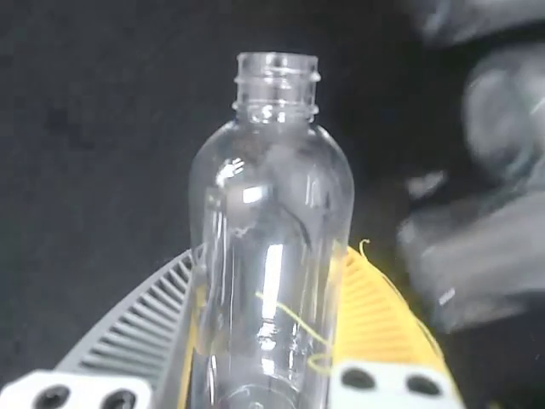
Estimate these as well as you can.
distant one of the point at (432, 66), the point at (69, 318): the point at (69, 318)
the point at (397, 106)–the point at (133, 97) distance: 9 centimeters
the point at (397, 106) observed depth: 13 centimeters
